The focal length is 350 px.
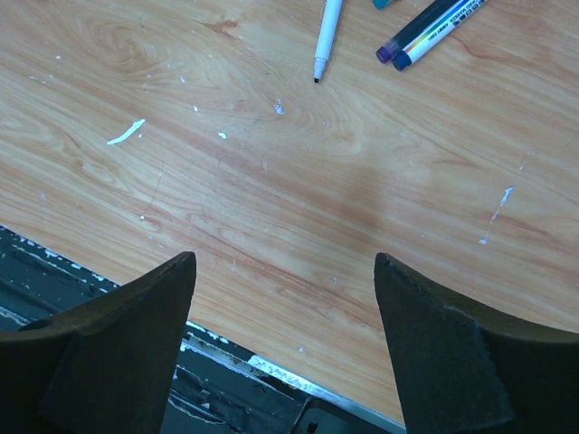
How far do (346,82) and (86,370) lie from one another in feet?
0.695

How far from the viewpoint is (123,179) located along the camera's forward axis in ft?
0.842

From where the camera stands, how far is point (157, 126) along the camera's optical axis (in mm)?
248

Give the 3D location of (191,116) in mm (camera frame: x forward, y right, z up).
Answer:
(244, -66, 68)

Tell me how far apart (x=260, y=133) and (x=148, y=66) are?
0.300 ft

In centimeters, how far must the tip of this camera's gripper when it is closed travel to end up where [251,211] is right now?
10.3

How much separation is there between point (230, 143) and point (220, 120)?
0.055 ft

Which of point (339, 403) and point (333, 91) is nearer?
point (333, 91)

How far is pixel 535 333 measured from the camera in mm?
70

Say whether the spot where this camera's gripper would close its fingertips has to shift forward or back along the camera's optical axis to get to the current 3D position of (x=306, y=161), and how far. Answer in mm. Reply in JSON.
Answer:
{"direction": "forward", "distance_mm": 89}

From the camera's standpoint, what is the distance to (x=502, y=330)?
7.1cm

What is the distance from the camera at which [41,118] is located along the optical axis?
0.259 m

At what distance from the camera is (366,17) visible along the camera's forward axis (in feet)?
0.722

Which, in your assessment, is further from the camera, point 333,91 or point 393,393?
point 393,393

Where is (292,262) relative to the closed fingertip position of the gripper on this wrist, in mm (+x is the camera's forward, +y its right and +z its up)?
(100, 10, -14)

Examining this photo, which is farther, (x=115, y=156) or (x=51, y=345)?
(x=115, y=156)

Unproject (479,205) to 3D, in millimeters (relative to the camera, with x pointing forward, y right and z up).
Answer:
(227, 126, 6)

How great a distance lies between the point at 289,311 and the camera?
25.5 cm

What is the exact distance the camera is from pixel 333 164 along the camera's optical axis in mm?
236

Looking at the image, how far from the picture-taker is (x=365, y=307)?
0.247 m

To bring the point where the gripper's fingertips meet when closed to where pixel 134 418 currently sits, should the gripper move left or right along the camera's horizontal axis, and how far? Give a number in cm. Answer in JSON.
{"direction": "left", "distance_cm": 3.3}

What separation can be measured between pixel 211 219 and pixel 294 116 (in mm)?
93

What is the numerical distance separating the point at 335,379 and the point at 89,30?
306 mm

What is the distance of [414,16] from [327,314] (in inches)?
8.02

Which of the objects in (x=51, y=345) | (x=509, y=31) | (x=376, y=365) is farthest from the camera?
(x=376, y=365)

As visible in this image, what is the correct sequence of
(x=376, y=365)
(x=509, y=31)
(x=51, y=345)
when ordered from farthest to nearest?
(x=376, y=365) > (x=509, y=31) > (x=51, y=345)

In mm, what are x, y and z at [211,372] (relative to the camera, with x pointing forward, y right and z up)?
(270, -59, -122)
